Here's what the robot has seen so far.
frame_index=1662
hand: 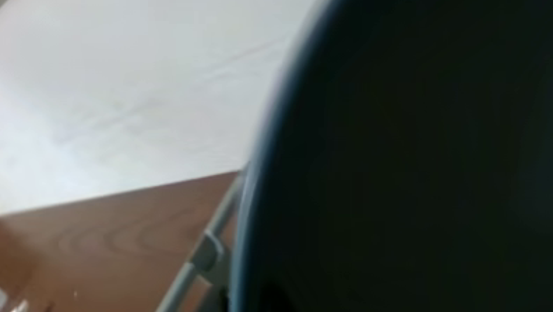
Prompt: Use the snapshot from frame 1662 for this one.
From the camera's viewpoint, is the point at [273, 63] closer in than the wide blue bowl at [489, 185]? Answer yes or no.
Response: no

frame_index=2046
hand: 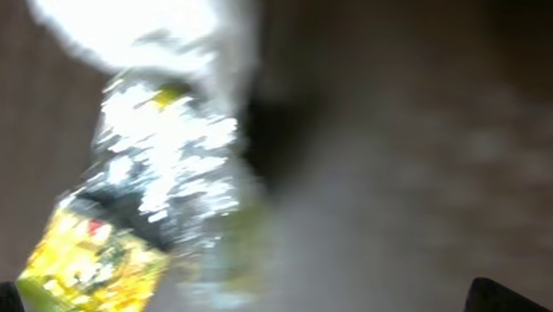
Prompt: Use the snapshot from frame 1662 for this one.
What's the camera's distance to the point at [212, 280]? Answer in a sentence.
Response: That's 14.8 inches.

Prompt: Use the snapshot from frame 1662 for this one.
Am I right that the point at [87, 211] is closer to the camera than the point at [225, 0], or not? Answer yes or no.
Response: no

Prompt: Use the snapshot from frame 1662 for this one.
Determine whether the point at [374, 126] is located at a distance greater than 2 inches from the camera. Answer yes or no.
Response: yes

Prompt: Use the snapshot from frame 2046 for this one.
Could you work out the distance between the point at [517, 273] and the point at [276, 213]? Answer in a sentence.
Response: The distance is about 3.4 inches.

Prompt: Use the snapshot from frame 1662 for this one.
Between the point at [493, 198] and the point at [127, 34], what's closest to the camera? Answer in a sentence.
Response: The nearer one is the point at [493, 198].

